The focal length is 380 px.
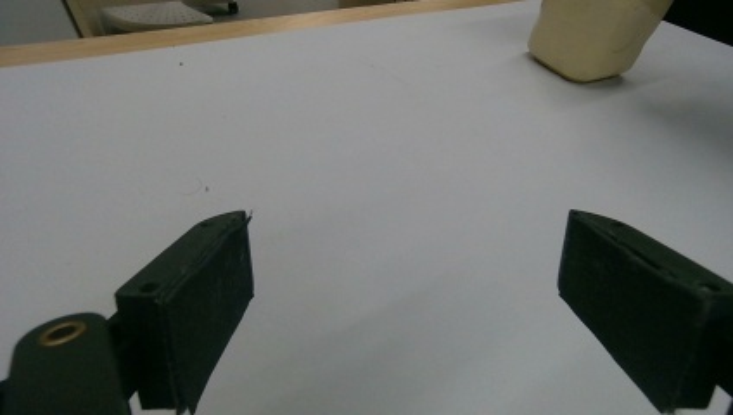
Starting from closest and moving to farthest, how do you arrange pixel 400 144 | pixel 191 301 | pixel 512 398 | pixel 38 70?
pixel 191 301 → pixel 512 398 → pixel 400 144 → pixel 38 70

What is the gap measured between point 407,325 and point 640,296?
0.352ft

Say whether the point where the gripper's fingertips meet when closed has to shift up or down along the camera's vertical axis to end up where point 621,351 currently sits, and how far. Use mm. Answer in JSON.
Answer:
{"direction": "down", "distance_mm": 23}

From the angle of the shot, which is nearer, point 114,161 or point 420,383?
point 420,383

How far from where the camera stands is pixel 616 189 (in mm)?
246

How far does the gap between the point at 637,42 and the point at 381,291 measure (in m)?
0.34

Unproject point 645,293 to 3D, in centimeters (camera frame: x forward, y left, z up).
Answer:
(7.2, -5.4, -1.6)

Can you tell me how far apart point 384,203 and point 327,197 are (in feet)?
0.11

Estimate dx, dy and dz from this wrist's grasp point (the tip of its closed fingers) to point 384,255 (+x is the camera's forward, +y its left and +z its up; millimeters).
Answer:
(81, 0, -17)

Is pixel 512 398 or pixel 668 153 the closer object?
pixel 512 398

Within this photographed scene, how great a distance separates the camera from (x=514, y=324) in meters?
0.17

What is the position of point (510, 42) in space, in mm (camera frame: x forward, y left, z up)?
(407, -157, 180)

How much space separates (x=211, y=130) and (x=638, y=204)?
0.932 ft

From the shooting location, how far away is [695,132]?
30.4 cm

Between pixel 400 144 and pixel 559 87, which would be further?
pixel 559 87

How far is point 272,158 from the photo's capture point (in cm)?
24.1

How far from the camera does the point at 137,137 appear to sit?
245 millimetres

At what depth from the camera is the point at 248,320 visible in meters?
0.16

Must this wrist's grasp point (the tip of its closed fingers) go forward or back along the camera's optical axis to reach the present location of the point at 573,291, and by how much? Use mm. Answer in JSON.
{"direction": "back", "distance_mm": 21}

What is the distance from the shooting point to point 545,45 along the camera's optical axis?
0.35 metres

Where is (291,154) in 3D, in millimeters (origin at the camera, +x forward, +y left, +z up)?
(245, 49, 35)

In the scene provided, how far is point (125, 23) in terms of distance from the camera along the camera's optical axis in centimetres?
152.7

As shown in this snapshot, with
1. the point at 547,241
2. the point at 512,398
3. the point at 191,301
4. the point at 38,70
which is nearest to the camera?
the point at 191,301

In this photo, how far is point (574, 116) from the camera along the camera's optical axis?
1.005 feet

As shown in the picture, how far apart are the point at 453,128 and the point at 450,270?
0.13 meters

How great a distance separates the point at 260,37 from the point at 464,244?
29.4cm

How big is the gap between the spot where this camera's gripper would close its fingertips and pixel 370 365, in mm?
71
